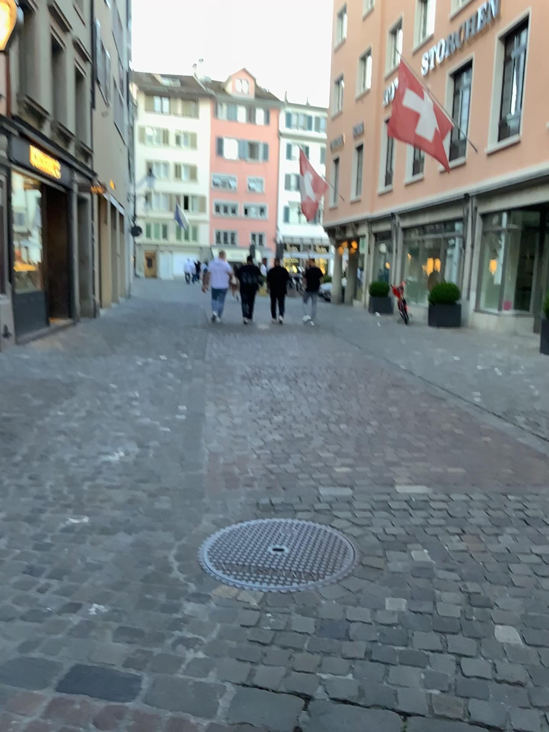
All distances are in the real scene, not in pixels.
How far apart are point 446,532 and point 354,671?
1.23 m

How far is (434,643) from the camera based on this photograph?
6.74 feet

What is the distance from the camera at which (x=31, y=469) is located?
3650 millimetres

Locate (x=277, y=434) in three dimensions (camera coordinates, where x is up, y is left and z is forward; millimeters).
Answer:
(-556, -29, 4426)

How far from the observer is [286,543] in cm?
281

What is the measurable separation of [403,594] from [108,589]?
45.6 inches

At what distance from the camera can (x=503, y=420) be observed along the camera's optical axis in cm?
468

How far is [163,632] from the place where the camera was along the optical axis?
6.95ft

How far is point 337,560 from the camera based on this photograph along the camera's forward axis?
264cm

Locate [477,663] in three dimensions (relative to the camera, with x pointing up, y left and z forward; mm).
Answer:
(-982, -656, 1961)

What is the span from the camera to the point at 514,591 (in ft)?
8.00

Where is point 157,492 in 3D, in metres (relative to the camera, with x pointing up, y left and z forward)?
(-0.77, 0.67, 3.53)

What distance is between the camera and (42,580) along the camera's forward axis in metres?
2.46

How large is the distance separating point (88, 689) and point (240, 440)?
8.44 feet

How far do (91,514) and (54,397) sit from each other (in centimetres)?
192

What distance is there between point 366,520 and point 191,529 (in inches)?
34.9

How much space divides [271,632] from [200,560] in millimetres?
605

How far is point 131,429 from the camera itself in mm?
4438
